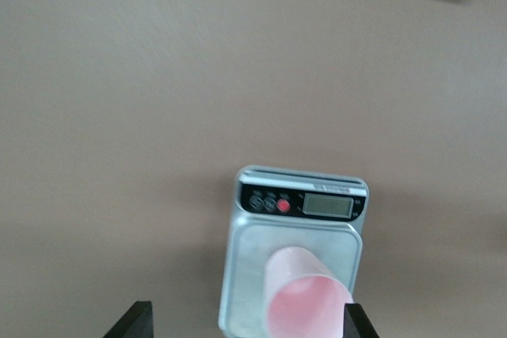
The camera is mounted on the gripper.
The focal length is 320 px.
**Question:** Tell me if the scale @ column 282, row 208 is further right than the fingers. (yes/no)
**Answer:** Yes.

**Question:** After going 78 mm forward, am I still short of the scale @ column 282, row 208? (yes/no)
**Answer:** Yes.

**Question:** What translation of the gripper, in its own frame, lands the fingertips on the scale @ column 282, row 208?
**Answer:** 24 mm right, then 23 mm up, then 187 mm forward.

